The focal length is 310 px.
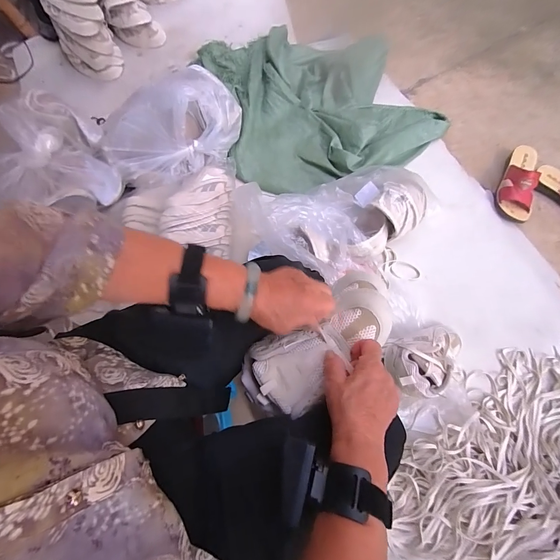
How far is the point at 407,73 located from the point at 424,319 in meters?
0.800

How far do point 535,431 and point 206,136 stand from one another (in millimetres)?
1029

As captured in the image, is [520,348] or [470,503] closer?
[470,503]

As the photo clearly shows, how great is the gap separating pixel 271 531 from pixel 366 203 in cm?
63.4

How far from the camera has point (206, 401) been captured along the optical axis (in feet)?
1.281

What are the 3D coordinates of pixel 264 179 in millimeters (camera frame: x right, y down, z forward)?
(-45, -295, 894)

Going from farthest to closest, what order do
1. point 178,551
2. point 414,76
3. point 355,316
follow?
1. point 414,76
2. point 355,316
3. point 178,551

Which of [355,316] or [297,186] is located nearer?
[355,316]

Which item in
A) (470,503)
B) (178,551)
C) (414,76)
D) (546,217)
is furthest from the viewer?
(414,76)

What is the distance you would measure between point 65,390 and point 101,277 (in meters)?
0.097

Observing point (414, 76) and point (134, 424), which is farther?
point (414, 76)

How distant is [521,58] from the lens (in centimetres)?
100.2

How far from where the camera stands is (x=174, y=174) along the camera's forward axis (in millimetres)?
825

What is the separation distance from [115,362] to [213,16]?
52.16 inches

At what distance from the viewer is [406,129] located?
883mm

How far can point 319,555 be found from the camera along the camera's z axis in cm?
23.1

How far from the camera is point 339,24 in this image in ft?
3.558

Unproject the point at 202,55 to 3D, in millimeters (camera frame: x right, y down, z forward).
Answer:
(-256, -738, 1006)

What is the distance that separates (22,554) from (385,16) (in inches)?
58.66

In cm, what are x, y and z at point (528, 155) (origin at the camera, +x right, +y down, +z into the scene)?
(69.5, -34.8, 85.6)

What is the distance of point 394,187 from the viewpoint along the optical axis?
0.701 m

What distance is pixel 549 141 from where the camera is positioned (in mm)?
911

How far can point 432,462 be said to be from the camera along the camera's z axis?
2.101 ft
